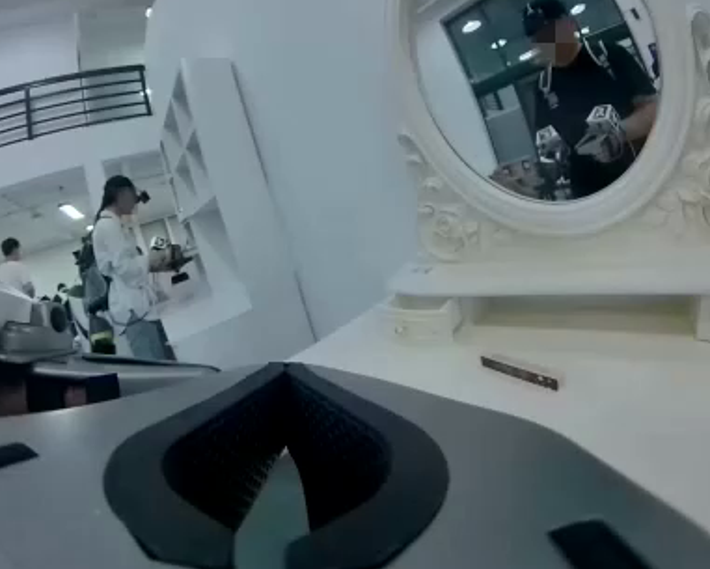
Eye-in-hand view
the bar at 520,372 depth estimate (inches) ... 15.6
the point at 330,187 z distance from camera (inches) ... 34.3
farther of the point at 515,329 and the point at 68,6 ... point at 68,6
measured distance the bar at 520,372 to the point at 144,163 (inches) ... 155.0
depth order the point at 399,150 vs the point at 68,217 - farther ... point at 68,217
depth at the point at 144,163 (inches) ... 104.2
